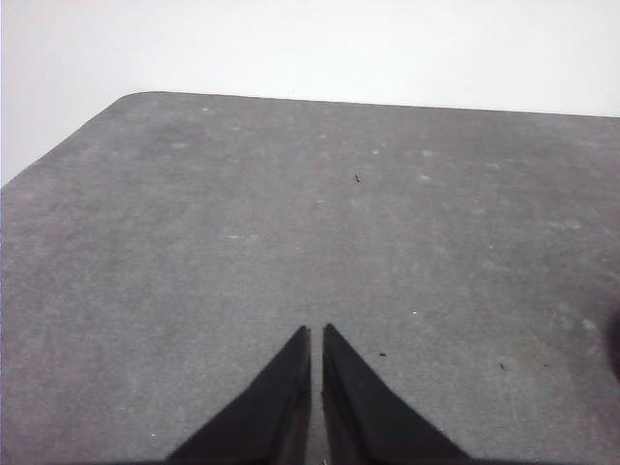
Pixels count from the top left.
Does the spot at column 408, row 392 appear closer to the camera than the spot at column 453, row 15 in this picture? Return a boolean.
True
Does the spot at column 554, row 84 appear closer to the camera than the spot at column 258, row 413 in this picture? Return a boolean.
False
Does the spot at column 15, row 37 appear closer to the camera than the spot at column 77, row 331 in this picture? Return a boolean.
False
Any idea how far the spot at column 258, row 413 is from the spot at column 15, row 37?
0.790m
What's the distance between the spot at column 453, row 15 and the spot at column 554, row 84?
0.205m
